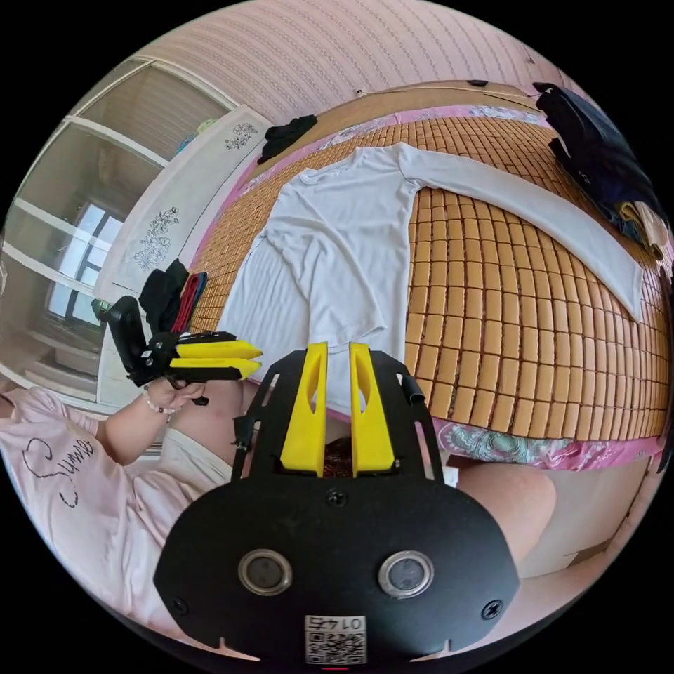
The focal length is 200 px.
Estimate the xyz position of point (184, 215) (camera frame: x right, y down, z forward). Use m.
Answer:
(-0.848, -0.710, 0.761)

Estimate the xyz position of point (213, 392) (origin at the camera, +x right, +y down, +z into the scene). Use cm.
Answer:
(-27.8, 11.1, 38.4)

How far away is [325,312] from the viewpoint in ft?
0.922

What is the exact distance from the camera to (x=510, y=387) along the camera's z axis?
14.7 centimetres

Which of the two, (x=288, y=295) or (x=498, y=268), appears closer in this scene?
(x=498, y=268)

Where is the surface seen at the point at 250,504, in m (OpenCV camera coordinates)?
(-0.023, 0.044, 0.040)

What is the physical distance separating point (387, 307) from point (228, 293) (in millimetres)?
440

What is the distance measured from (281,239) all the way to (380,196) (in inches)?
9.23

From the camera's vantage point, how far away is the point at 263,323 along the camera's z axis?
35.1 cm

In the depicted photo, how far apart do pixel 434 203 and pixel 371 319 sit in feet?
0.711

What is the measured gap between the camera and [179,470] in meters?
0.234

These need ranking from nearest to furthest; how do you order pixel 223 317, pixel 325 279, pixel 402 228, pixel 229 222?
pixel 402 228
pixel 325 279
pixel 223 317
pixel 229 222

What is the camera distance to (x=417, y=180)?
0.252m

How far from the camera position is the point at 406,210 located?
25.8 cm

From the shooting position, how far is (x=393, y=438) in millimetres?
64

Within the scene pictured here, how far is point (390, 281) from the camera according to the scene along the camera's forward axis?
0.243 meters

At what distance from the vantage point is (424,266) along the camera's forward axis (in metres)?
0.226

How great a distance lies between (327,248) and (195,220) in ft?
3.524

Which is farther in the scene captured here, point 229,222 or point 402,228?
point 229,222

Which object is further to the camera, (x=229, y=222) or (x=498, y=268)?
(x=229, y=222)

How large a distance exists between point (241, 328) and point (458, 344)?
1.278ft

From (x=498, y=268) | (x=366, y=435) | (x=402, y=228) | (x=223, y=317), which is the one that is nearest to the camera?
(x=366, y=435)

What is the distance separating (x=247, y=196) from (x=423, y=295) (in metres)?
0.987
